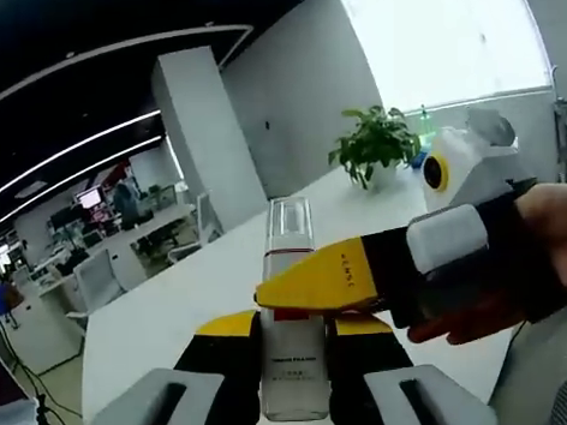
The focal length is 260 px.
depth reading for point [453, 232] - 8.0 centimetres.
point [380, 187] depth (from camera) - 101.5 centimetres.
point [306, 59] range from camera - 255.4 centimetres.
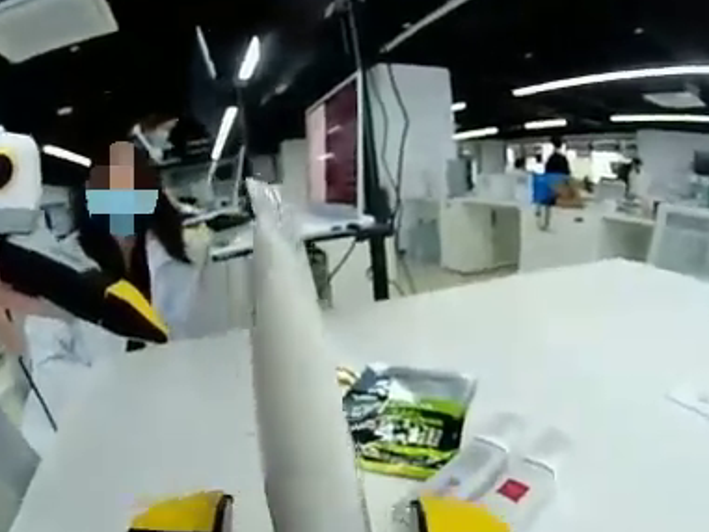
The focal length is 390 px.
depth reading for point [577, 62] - 403.6 centimetres.
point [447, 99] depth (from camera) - 470.3 centimetres.
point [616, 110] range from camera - 453.2 centimetres.
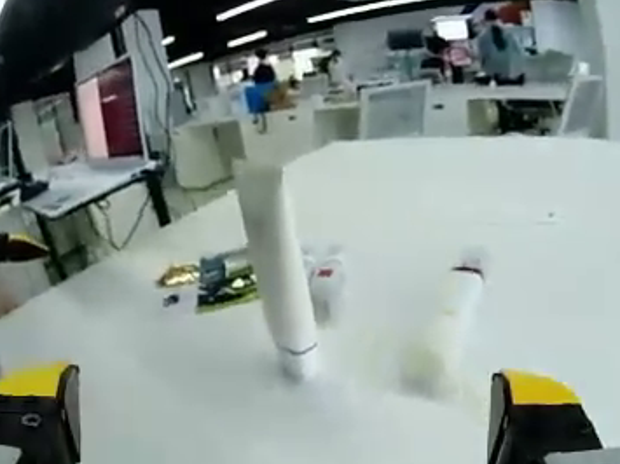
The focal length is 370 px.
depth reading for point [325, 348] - 33.8 centimetres.
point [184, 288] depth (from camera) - 48.2 centimetres.
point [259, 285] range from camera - 28.3 centimetres.
